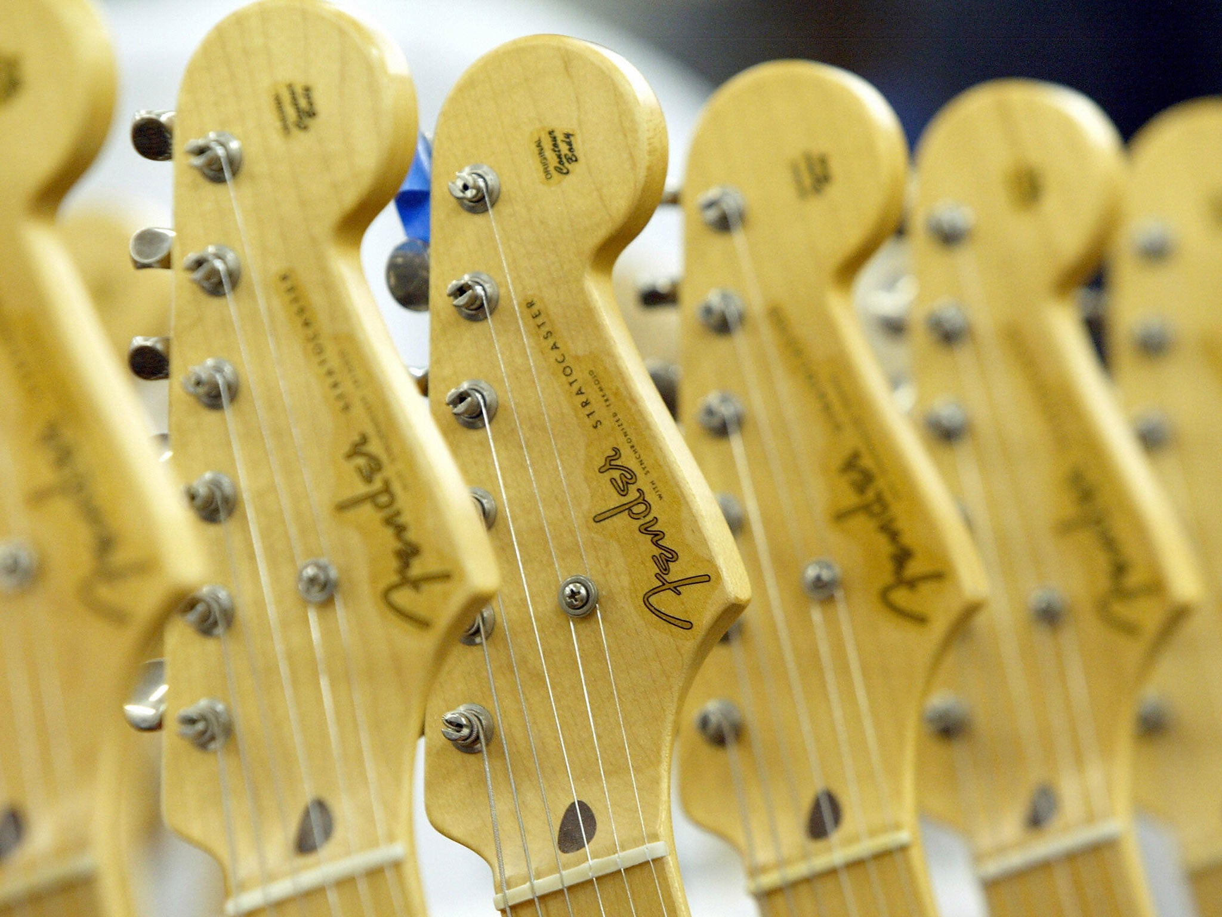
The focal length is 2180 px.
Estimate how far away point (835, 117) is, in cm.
52.8
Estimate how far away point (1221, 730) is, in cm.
65.1
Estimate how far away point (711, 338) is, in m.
0.54
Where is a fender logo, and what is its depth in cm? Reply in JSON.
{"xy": [394, 526], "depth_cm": 42.8}
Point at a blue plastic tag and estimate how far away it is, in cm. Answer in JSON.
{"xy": [417, 192], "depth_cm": 48.4}
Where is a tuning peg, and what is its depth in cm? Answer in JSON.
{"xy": [410, 274], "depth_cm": 47.8}
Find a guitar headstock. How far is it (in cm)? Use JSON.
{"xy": [808, 483], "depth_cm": 53.4}
